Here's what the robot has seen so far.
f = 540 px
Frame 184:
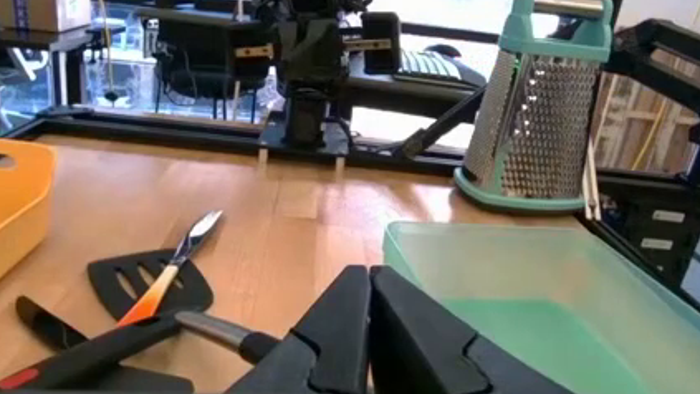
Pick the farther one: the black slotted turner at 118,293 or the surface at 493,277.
the surface at 493,277
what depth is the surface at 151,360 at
34.0 centimeters
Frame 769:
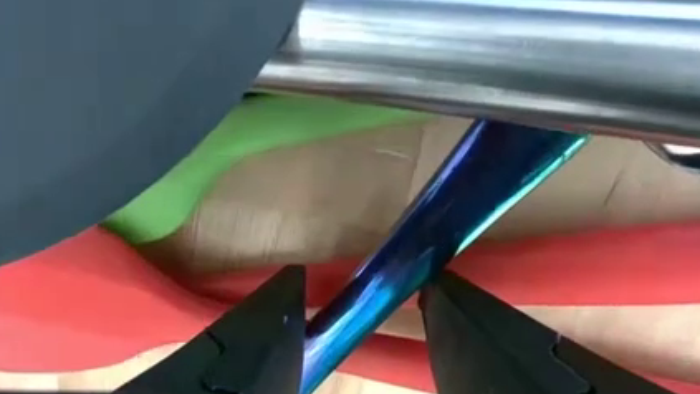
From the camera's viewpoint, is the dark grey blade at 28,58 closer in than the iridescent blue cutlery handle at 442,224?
yep
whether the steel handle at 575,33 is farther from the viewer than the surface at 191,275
nope
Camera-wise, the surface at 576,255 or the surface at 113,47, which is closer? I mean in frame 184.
the surface at 576,255
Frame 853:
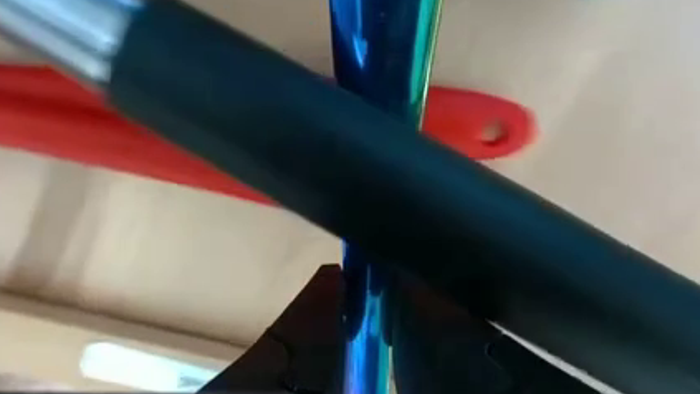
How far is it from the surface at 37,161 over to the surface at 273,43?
6.4 centimeters
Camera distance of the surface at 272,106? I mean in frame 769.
9.4 centimeters
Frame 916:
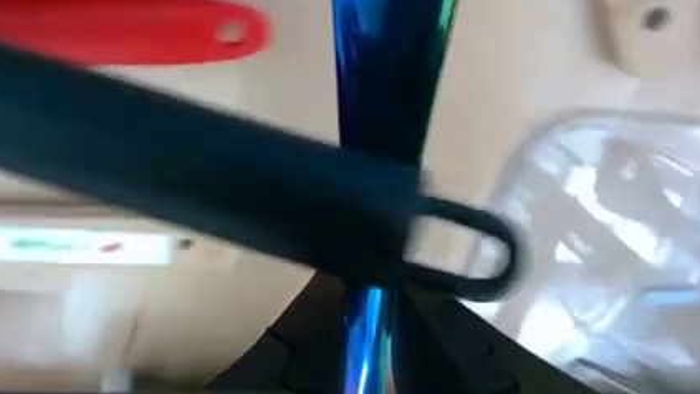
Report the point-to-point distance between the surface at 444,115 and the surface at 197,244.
9.4 centimeters
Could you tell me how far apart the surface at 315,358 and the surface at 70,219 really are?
12.6 centimeters
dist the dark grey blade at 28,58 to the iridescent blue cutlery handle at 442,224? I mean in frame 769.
6.5 centimeters
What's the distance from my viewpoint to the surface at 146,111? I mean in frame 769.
6.1 centimeters
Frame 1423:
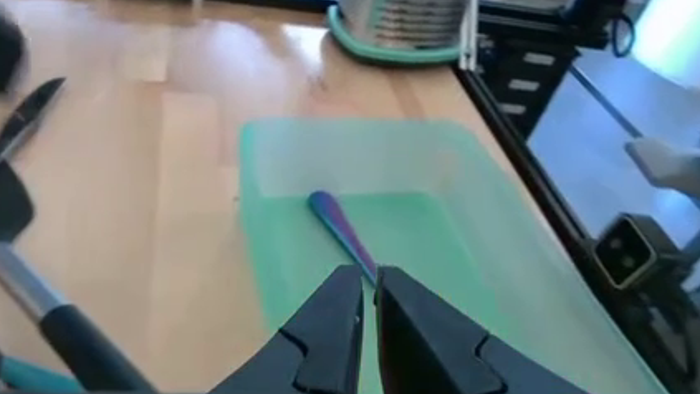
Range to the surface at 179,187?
40.1 centimeters
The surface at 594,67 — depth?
316.8 centimeters
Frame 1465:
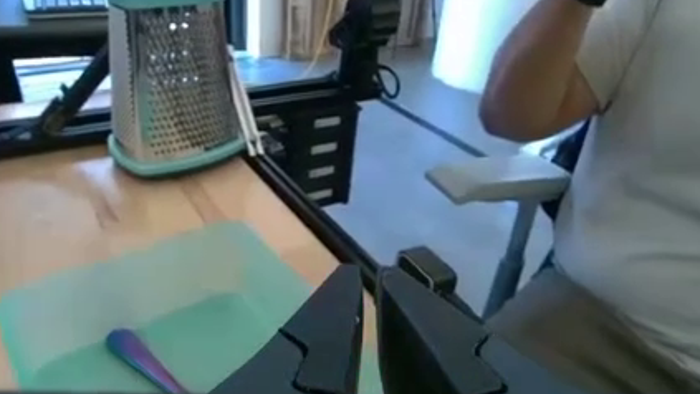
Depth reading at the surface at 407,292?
9.2 centimeters
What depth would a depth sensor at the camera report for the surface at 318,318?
8.0 centimeters
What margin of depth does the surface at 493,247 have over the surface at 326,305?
203.1 centimeters
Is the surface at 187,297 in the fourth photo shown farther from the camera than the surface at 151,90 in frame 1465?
nope
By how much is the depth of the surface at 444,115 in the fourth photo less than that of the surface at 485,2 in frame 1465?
335.7 centimeters
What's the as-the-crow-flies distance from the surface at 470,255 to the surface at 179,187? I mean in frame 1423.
23.2 centimeters
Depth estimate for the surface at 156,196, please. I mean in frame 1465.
58.0 centimeters
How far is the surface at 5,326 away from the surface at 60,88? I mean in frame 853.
6.9 centimeters
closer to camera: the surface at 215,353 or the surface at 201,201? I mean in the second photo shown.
the surface at 215,353
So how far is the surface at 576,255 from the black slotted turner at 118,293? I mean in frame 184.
37.4 centimeters
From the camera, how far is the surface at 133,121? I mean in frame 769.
6.1 centimeters
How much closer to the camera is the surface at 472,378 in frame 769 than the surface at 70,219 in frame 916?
7.8 centimeters
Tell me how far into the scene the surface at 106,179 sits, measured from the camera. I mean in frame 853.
12.7 centimeters
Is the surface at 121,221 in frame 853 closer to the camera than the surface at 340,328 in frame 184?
nope
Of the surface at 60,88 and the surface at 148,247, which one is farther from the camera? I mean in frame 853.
the surface at 148,247
